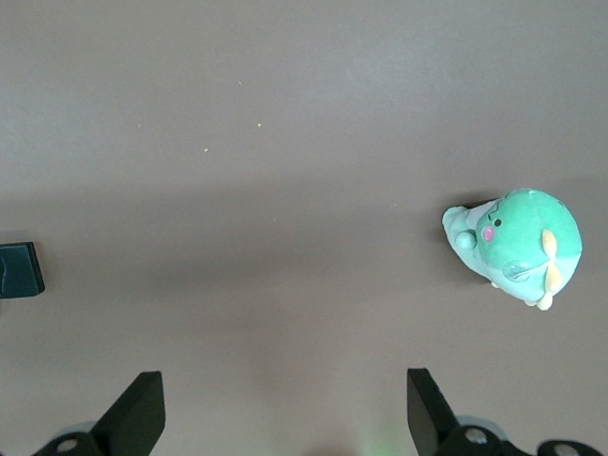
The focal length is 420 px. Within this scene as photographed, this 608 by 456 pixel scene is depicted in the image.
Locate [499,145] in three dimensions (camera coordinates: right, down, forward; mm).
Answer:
(266, -113, 555)

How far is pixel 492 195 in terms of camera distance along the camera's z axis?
0.57 meters

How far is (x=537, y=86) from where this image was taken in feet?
1.75

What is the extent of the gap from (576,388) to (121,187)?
2.502 ft

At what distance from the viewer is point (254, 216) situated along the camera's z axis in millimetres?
603

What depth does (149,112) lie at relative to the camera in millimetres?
574

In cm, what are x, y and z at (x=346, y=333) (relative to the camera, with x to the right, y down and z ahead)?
(6.6, 16.3, 64.1)

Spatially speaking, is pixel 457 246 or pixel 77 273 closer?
pixel 457 246

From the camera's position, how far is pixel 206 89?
1.840 ft

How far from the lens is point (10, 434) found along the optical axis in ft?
2.38

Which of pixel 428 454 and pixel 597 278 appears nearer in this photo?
pixel 428 454

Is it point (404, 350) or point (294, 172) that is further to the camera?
point (404, 350)

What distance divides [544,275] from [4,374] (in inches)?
32.20

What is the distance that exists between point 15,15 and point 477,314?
30.24 inches

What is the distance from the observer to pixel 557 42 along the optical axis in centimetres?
51.8

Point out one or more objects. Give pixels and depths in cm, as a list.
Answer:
- phone [12, 270]: 62.6 cm

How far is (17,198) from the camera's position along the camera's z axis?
616 mm

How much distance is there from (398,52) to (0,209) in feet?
2.02
